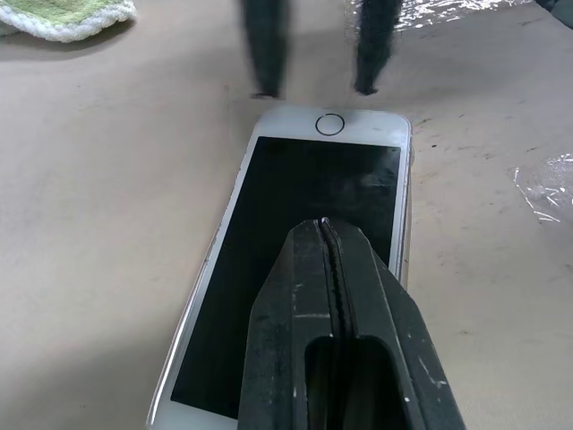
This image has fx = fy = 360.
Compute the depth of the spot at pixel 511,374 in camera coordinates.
Around 8.5 centimeters.
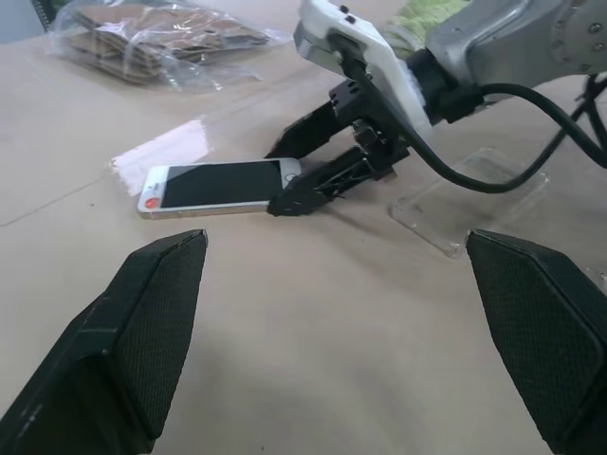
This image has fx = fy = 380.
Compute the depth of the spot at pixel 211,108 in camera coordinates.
Around 35.9 centimeters.
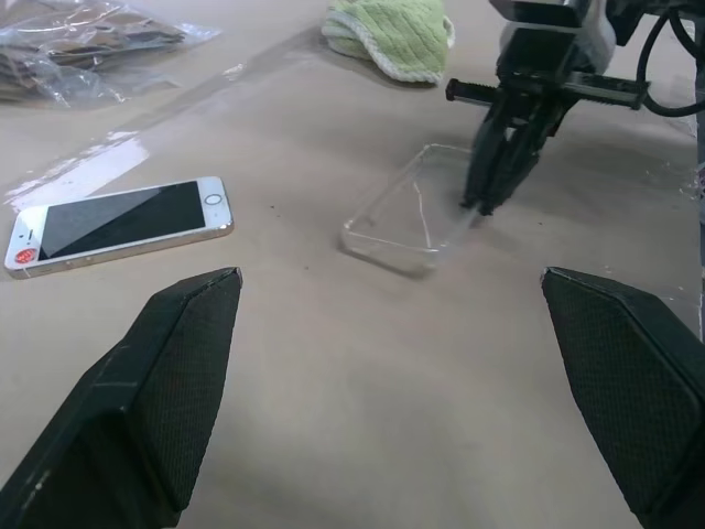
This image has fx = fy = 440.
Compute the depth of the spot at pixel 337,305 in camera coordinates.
Around 20.9 centimeters.
